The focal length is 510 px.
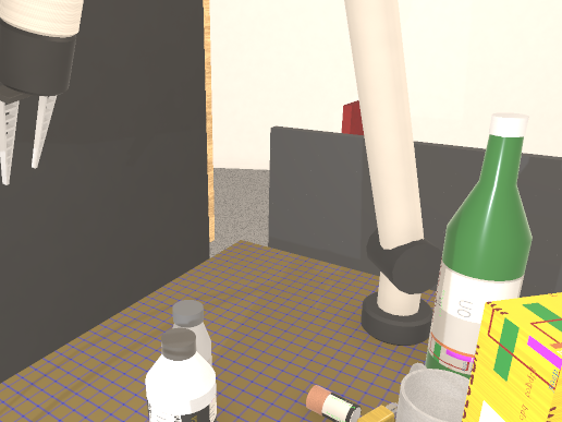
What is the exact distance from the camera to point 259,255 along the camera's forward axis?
0.910 m

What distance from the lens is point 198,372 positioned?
16.84 inches

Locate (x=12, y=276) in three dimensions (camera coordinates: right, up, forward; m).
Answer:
(-0.356, -0.087, 0.638)

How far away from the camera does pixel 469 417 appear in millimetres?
403

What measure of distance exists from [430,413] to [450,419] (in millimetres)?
18

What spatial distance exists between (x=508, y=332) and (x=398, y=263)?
0.274 meters

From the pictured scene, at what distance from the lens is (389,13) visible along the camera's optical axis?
0.538m

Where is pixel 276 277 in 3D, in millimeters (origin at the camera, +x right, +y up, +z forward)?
(-10, -108, 834)

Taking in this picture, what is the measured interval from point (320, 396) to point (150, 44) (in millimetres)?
570

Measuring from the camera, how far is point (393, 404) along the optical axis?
55.3 cm

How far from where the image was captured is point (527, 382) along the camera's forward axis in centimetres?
34.5

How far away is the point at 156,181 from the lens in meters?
0.856

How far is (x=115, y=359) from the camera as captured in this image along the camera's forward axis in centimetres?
61.1

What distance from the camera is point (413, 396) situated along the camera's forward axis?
0.510 meters

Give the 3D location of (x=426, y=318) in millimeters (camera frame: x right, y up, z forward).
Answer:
(179, -136, 673)
